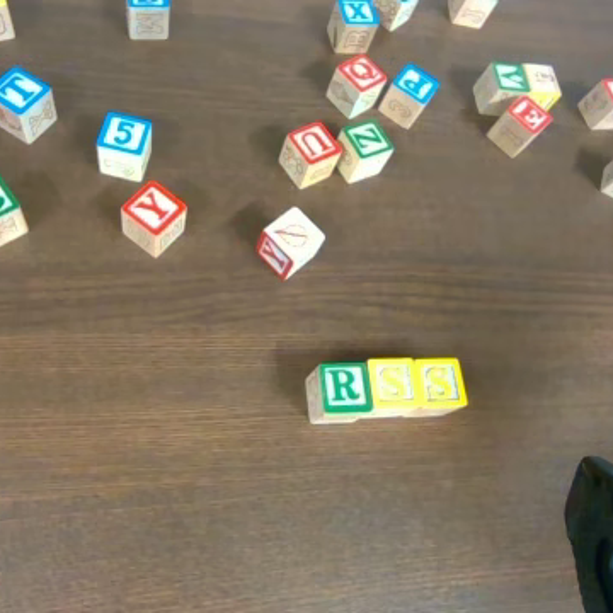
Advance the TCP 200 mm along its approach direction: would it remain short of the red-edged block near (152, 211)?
yep

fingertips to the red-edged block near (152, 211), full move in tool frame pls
68 mm left, 26 mm down, 266 mm forward

